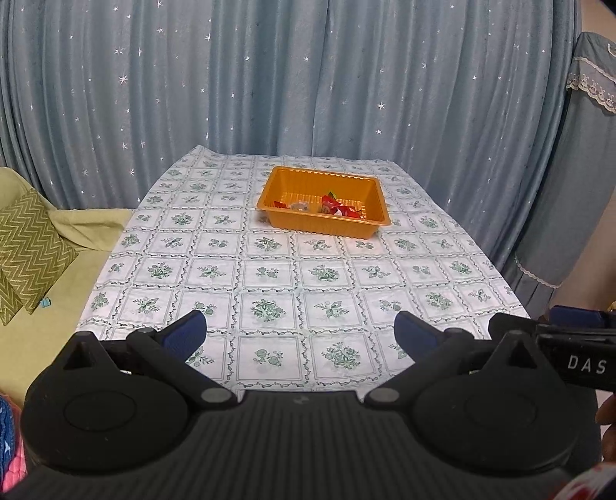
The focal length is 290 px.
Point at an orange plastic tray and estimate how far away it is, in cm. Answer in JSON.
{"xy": [348, 226], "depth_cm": 58.9}
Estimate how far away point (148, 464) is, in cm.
3.5
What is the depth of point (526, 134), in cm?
100.2
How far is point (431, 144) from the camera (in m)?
1.104
